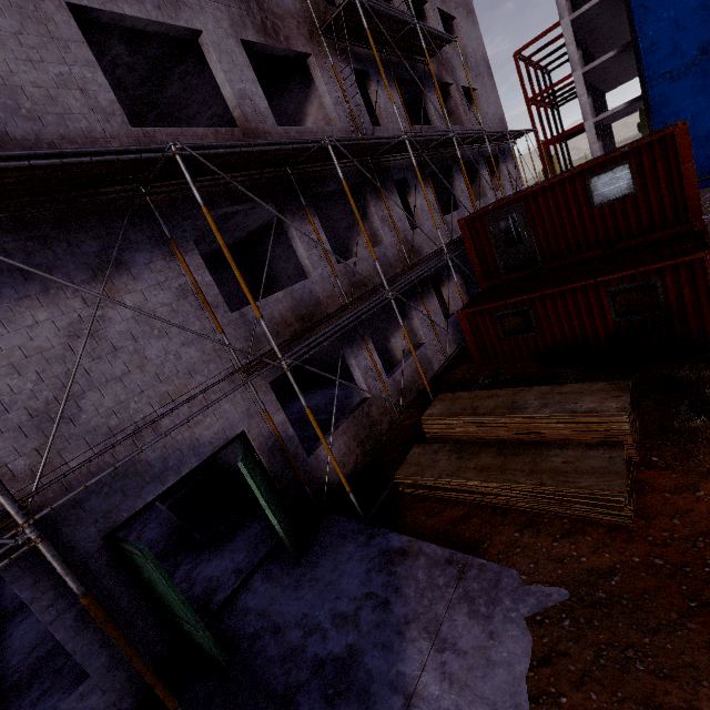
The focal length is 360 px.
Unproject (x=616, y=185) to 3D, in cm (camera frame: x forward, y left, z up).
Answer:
(990, -728, 472)

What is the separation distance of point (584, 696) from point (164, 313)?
331 inches

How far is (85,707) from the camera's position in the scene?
5.34 meters

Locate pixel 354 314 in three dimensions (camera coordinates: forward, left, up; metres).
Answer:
(8.47, 0.01, 0.97)

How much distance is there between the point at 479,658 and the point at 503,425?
422 cm

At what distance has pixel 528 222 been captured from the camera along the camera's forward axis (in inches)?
453

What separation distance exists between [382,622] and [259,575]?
3.05 meters

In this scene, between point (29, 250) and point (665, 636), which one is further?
point (29, 250)

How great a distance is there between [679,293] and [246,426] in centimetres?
1038

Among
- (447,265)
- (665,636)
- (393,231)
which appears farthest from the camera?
(447,265)

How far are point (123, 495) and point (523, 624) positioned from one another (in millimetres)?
6538

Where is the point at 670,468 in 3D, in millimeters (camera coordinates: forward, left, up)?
(6230, -5539, -1996)

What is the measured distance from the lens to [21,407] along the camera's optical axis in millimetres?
5281

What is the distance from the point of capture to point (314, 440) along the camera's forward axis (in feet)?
40.1

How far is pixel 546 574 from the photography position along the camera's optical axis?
18.0ft

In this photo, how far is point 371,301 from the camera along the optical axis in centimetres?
883

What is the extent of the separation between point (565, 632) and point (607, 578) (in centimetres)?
106

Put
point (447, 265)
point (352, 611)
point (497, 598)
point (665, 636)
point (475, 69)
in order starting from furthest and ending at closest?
point (475, 69), point (447, 265), point (352, 611), point (497, 598), point (665, 636)

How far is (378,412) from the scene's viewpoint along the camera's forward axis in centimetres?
1113

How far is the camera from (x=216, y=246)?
14.8 m

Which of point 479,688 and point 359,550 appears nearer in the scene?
point 479,688

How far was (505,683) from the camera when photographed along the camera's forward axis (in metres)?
4.47

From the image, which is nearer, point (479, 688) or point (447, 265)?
point (479, 688)
